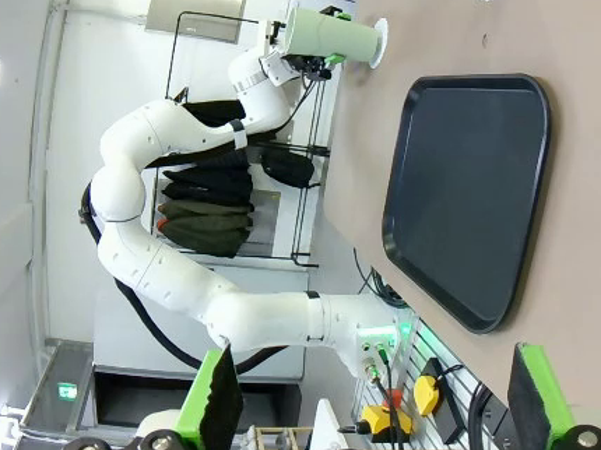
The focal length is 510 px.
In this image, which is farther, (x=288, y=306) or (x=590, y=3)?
(x=288, y=306)

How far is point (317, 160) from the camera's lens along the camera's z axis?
445.7cm

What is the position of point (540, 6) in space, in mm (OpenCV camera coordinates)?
(232, -218, 430)

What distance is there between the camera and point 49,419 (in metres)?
4.195

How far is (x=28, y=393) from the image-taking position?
414.7 cm

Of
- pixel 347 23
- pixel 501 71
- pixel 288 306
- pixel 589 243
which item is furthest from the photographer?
pixel 288 306

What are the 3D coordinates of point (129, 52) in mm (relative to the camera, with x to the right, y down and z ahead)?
(-1495, -1458, 4031)

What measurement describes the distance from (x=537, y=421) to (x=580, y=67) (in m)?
0.363

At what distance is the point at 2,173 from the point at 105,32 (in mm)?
1492

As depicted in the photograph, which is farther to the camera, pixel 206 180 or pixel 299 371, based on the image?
pixel 299 371

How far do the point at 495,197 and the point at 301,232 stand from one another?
161.40 inches

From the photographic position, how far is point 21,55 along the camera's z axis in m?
3.339

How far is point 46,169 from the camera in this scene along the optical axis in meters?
4.193

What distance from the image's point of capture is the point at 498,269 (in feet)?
1.562

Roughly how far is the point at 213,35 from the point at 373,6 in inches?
135.63

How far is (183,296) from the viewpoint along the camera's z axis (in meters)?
0.897

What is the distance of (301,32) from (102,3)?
3.847m

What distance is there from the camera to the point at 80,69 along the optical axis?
4015 mm

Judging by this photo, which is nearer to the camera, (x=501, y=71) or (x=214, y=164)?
(x=501, y=71)

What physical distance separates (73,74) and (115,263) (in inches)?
150.66

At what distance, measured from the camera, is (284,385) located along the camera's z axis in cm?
509.6

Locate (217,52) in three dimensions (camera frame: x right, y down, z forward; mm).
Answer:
(-725, -1446, 4097)

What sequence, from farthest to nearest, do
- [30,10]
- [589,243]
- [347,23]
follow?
[30,10], [347,23], [589,243]
